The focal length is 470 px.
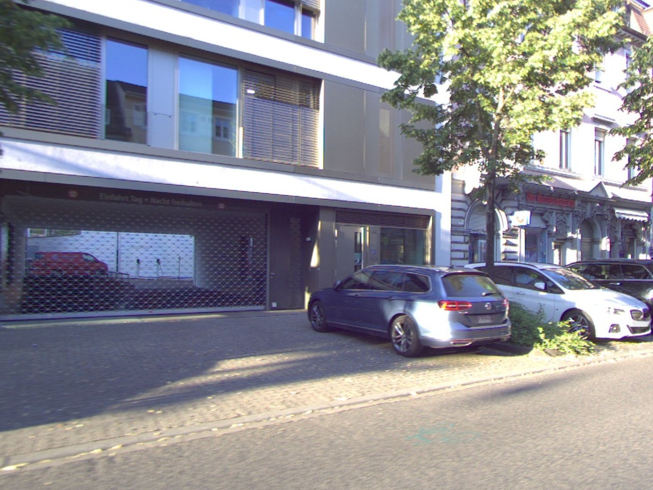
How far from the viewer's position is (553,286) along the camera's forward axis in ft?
33.4

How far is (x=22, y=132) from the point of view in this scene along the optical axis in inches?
385

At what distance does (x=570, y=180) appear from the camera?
65.9ft

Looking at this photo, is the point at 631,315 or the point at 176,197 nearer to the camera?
the point at 631,315

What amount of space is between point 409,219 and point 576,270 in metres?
5.55

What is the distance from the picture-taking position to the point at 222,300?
1545 cm

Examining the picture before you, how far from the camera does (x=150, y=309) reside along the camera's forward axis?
1202cm

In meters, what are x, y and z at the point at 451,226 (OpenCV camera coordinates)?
(4.40, -0.64, 16.34)

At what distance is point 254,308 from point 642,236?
20263 millimetres

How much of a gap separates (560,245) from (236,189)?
1495 centimetres

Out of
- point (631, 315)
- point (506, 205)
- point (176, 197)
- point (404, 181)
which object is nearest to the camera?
point (631, 315)

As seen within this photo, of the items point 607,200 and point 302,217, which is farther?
point 607,200

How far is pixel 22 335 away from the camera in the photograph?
856 centimetres

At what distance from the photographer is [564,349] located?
8.18m

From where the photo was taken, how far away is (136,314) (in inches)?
456

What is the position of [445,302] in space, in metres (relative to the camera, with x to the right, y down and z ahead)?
(1.82, 0.84, 7.08)

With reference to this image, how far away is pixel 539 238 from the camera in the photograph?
19.7 metres

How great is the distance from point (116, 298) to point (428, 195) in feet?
33.0

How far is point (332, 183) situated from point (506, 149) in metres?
5.81

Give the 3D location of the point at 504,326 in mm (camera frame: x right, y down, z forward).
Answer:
(2836, 1252, 7382)

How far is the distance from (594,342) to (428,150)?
17.4ft

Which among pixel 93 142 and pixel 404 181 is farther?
pixel 404 181

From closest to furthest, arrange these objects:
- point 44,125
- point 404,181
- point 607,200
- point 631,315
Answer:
point 631,315
point 44,125
point 404,181
point 607,200
